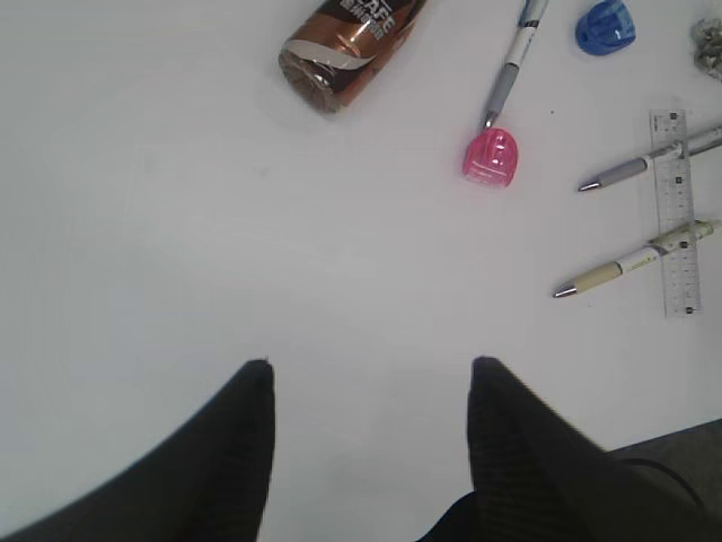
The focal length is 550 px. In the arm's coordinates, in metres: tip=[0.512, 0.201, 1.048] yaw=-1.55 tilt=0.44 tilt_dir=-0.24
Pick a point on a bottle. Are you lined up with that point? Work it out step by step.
Bottle: at (334, 55)
Where the gripper would land: (318, 316)
Gap right in the picture ≈ 0.006 m
Gap up in the picture ≈ 0.169 m
Picture right, in the arm's axes = (cos(yaw), sin(yaw)) = (cos(-1.55), sin(-1.55)) = (0.021, -1.000)
Picture up, in the arm's axes = (-sin(yaw), cos(yaw)) = (1.000, 0.021)
Move = gap right · picture right + gap up · picture up = 0.006 · (0.021, -1.000) + 0.169 · (1.000, 0.021) = (0.169, -0.002) m
Goal = tip + move = (0.512, 0.201) + (0.169, -0.002) = (0.681, 0.199) m
Length of the move = √(0.169² + (-0.002)²) = 0.169 m
Lined up (within 0.02 m)? 0.169 ≥ 0.02, so no
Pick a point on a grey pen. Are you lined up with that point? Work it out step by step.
Grey pen: at (522, 44)
Where the gripper would land: (318, 316)
Gap right in the picture ≈ 0.150 m
Gap up in the picture ≈ 0.206 m
Picture right, in the arm's axes = (cos(yaw), sin(yaw)) = (cos(-1.55), sin(-1.55)) = (0.021, -1.000)
Picture up, in the arm's axes = (-sin(yaw), cos(yaw)) = (1.000, 0.021)
Move = gap right · picture right + gap up · picture up = 0.150 · (0.021, -1.000) + 0.206 · (1.000, 0.021) = (0.209, -0.146) m
Goal = tip + move = (0.512, 0.201) + (0.209, -0.146) = (0.721, 0.055) m
Length of the move = √(0.209² + (-0.146)²) = 0.255 m
Lined up (within 0.02 m)? 0.255 ≥ 0.02, so no
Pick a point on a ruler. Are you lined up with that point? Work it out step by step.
Ruler: at (672, 175)
Where the gripper would land: (318, 316)
Gap right in the picture ≈ 0.275 m
Gap up in the picture ≈ 0.112 m
Picture right, in the arm's axes = (cos(yaw), sin(yaw)) = (cos(-1.55), sin(-1.55)) = (0.021, -1.000)
Picture up, in the arm's axes = (-sin(yaw), cos(yaw)) = (1.000, 0.021)
Move = gap right · picture right + gap up · picture up = 0.275 · (0.021, -1.000) + 0.112 · (1.000, 0.021) = (0.118, -0.273) m
Goal = tip + move = (0.512, 0.201) + (0.118, -0.273) = (0.630, -0.072) m
Length of the move = √(0.118² + (-0.273)²) = 0.297 m
Lined up (within 0.02 m)? 0.297 ≥ 0.02, so no
